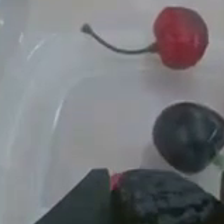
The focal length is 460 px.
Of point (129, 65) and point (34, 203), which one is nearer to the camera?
point (34, 203)

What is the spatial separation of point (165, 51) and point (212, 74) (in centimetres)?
2.3

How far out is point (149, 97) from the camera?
184 mm

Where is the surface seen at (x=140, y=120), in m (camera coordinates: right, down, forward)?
(0.011, 0.003, 0.177)

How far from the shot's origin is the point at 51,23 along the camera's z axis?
200mm

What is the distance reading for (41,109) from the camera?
0.18 metres

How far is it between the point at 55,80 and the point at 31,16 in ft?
0.12

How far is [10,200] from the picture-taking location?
158 millimetres

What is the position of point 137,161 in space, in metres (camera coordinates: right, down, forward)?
(0.009, 0.018, 0.167)

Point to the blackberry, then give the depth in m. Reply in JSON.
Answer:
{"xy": [162, 221], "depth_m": 0.108}

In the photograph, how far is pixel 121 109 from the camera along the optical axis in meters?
0.18

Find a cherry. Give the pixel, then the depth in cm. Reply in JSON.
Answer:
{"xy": [179, 35], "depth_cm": 18.7}

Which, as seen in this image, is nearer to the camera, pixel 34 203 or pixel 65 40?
pixel 34 203

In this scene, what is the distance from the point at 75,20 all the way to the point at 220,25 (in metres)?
0.07

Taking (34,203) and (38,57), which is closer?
(34,203)

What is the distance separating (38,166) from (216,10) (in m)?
0.11

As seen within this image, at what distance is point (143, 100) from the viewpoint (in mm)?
182

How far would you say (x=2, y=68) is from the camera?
186mm

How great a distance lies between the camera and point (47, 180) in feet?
0.53
